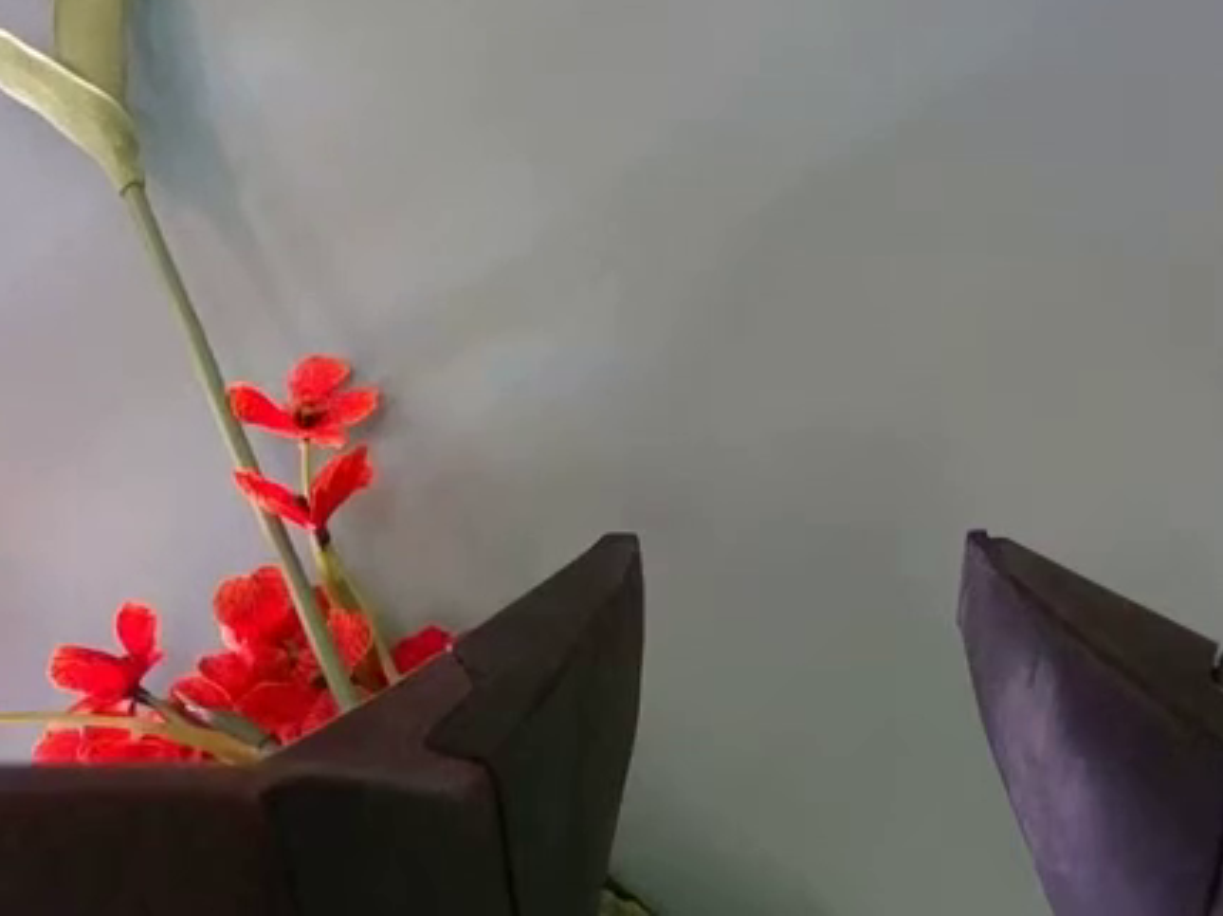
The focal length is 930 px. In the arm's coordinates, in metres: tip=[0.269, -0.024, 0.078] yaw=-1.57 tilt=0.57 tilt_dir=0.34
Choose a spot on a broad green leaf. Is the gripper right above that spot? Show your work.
Broad green leaf: at (83, 49)
Where the gripper would land: (860, 579)
Error right in the picture ≈ -0.202 m
Error up in the picture ≈ 0.142 m
Picture right, in the arm's axes = (cos(yaw), sin(yaw)) = (cos(-1.57), sin(-1.57)) = (0.001, -1.000)
Picture up, in the arm's axes = (-sin(yaw), cos(yaw)) = (1.000, 0.001)
Move = error right × picture right + error up × picture up = -0.202 × (0.001, -1.000) + 0.142 × (1.000, 0.001) = (0.142, 0.202) m
Target = tip + move = (0.269, -0.024) + (0.142, 0.202) = (0.411, 0.178) m
Length of the move = √(0.142² + 0.202²) = 0.247 m
Lined up (within 0.02 m)? 0.247 ≥ 0.02, so no
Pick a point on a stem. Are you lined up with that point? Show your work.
Stem: at (211, 379)
Where the gripper would land: (860, 579)
Error right in the picture ≈ -0.149 m
Error up in the picture ≈ 0.047 m
Picture right, in the arm's axes = (cos(yaw), sin(yaw)) = (cos(-1.57), sin(-1.57)) = (0.001, -1.000)
Picture up, in the arm's axes = (-sin(yaw), cos(yaw)) = (1.000, 0.001)
Move = error right × picture right + error up × picture up = -0.149 × (0.001, -1.000) + 0.047 × (1.000, 0.001) = (0.047, 0.149) m
Target = tip + move = (0.269, -0.024) + (0.047, 0.149) = (0.316, 0.125) m
Length of the move = √(0.047² + 0.149²) = 0.156 m
Lined up (within 0.02 m)? 0.156 ≥ 0.02, so no
